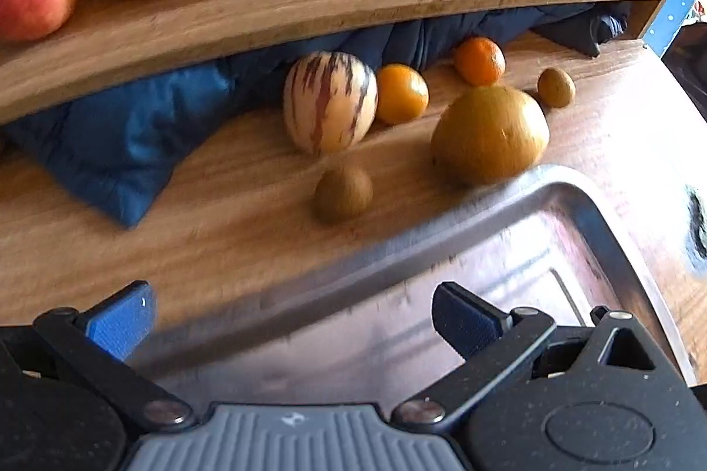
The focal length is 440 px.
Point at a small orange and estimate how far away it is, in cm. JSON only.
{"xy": [402, 90], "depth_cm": 22.9}
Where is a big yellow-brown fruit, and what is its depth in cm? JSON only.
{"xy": [490, 135], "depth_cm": 19.4}
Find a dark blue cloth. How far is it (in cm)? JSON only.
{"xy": [112, 145], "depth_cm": 20.3}
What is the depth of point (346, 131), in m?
0.209
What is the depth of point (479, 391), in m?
0.064
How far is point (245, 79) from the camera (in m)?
0.224
